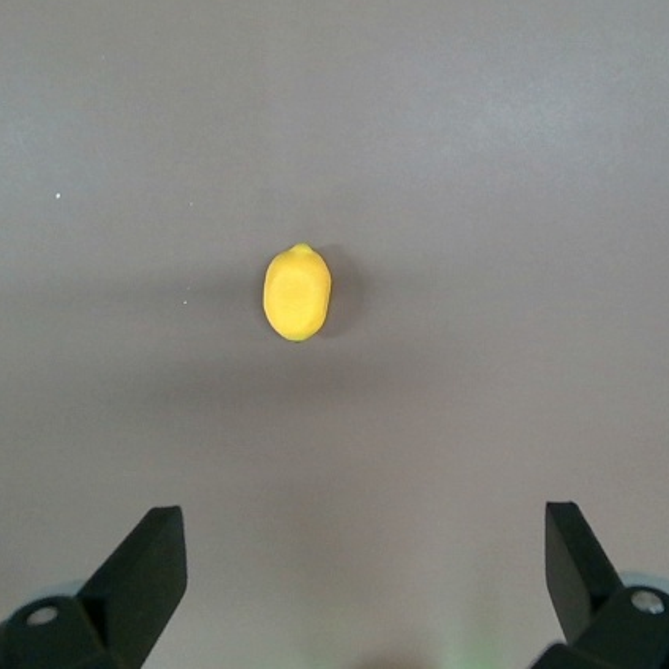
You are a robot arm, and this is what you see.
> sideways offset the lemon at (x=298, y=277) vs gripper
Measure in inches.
3.1 left
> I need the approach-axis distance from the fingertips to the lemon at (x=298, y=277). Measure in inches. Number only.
15.0
